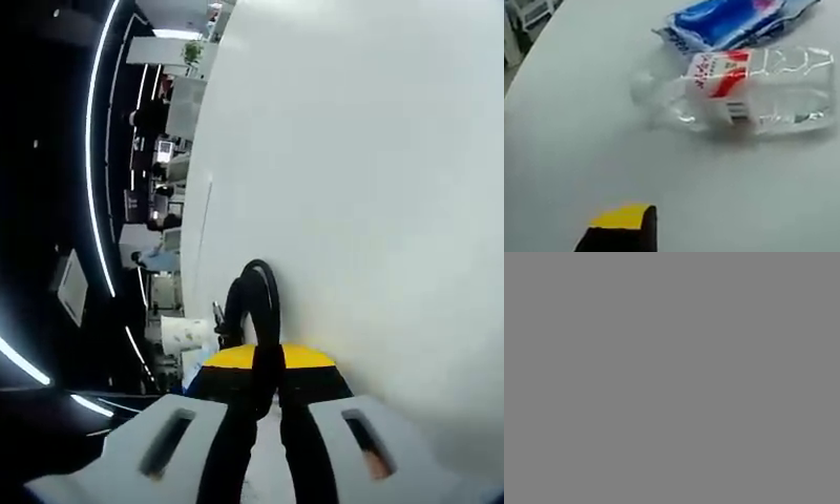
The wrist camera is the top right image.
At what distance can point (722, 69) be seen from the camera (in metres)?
0.184

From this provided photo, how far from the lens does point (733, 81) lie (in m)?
0.177

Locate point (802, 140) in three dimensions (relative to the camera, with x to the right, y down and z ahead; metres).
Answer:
(0.098, 0.013, 0.181)

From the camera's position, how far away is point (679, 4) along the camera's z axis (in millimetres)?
422

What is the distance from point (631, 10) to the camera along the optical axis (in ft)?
1.598

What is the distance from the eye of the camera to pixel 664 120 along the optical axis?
0.837 ft

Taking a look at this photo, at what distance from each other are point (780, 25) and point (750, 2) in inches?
2.22

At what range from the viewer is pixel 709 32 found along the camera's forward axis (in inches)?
11.05

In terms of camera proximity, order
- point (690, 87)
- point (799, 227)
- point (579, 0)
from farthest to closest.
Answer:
point (579, 0)
point (690, 87)
point (799, 227)

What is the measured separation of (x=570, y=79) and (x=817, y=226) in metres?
0.384

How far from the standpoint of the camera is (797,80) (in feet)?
0.541

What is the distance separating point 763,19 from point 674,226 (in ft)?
0.771

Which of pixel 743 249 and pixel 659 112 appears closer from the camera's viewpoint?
pixel 743 249

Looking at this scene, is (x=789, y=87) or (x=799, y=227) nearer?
(x=799, y=227)

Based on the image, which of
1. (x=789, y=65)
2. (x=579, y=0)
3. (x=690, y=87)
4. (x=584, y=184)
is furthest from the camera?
(x=579, y=0)

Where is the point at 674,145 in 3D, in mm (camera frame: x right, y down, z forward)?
(2, 17, 231)

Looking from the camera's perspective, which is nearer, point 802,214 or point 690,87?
point 802,214

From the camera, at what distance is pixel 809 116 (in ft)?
0.575

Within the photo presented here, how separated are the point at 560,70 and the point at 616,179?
0.942 feet

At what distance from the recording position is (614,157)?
251 mm

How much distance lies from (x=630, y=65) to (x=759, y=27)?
0.175 metres

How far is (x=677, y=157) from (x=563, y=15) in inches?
27.06

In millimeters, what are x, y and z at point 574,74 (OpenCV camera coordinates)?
(-163, -74, 401)
